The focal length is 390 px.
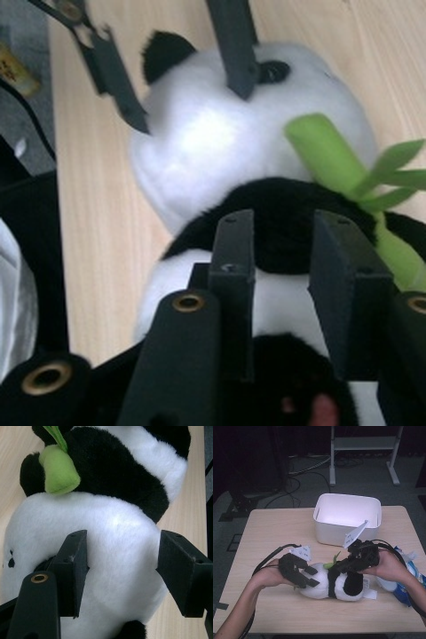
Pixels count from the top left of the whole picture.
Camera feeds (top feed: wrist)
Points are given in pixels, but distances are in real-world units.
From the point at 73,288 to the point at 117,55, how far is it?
0.606 feet

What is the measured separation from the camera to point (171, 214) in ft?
0.547

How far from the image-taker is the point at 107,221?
28.9 cm

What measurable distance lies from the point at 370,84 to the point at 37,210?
34.4 centimetres

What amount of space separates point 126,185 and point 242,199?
16.8 centimetres

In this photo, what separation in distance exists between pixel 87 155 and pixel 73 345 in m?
0.142

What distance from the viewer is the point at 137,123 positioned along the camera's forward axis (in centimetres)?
15.3

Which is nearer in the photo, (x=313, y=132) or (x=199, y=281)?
(x=199, y=281)

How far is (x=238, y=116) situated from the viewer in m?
0.151

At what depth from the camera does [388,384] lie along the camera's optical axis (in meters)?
0.067

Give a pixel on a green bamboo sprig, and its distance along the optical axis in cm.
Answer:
(331, 155), 13.6 cm

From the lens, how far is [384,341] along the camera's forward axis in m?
0.069

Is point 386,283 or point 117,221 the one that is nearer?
point 386,283

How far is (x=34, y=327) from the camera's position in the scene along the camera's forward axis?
1.160 ft

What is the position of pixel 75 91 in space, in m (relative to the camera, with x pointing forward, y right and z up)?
(0.336, -0.116, 0.103)

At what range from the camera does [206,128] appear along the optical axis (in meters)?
0.152

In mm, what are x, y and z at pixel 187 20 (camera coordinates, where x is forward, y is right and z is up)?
(343, -22, 170)
